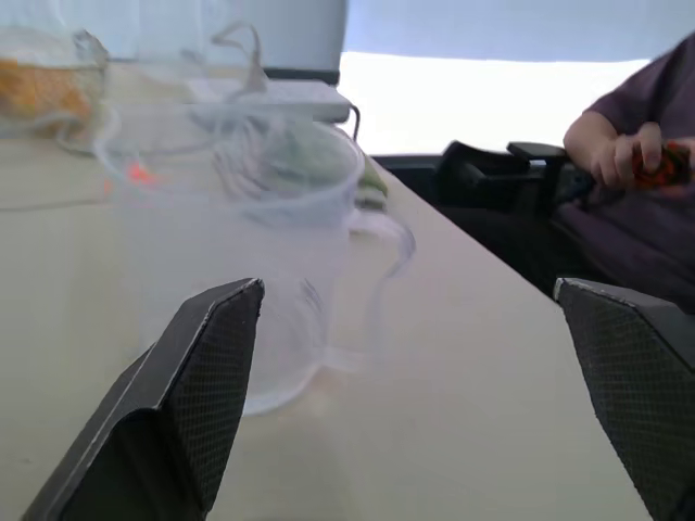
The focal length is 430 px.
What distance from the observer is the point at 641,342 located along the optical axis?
0.072 m

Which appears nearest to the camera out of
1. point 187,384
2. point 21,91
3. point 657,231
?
point 187,384

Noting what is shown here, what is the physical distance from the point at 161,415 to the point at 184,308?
0.91 inches

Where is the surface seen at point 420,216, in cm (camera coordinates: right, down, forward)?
(6.3, -3.5, 36.6)

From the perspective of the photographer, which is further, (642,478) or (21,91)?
(21,91)

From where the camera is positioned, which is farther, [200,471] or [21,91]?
[21,91]

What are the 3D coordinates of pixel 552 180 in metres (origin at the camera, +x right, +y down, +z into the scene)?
(0.446, -0.169, 0.940)

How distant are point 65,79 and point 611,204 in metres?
0.919

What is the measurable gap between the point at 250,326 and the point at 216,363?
0.020m

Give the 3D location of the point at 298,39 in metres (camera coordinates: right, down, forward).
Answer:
(-0.101, -0.454, 0.894)

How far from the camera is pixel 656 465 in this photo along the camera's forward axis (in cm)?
6.9

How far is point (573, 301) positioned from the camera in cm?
9.5

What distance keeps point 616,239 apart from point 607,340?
2.953 ft

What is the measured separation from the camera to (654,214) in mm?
795

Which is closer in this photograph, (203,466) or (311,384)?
(203,466)

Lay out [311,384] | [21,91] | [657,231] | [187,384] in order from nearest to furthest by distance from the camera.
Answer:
1. [187,384]
2. [311,384]
3. [21,91]
4. [657,231]

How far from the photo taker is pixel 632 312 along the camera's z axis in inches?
2.94

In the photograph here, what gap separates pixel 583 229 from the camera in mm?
881

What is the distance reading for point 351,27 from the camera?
3.048 ft

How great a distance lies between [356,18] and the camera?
0.926 m

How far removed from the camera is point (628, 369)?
7.6cm

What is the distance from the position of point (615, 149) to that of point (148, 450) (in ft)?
3.162
